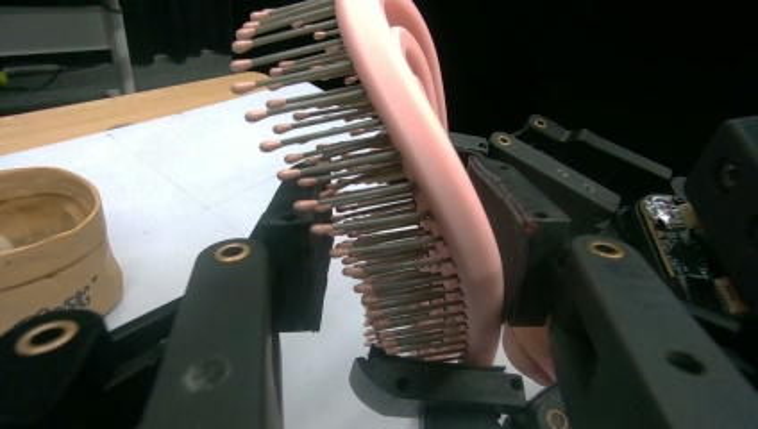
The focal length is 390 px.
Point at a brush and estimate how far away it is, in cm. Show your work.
Location: (417, 245)
Opposite edges: (301, 210), (458, 161)
Span in pixels = √((458 - 301)² + (210 - 161)²) = 164 px
Physical span ≈ 3.5 cm
Depth = focal length · physical span / span in pixels = 390 · 3.5 / 164 = 8.3 cm
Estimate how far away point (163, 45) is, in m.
2.01
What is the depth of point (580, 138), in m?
0.14
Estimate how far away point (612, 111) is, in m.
0.84
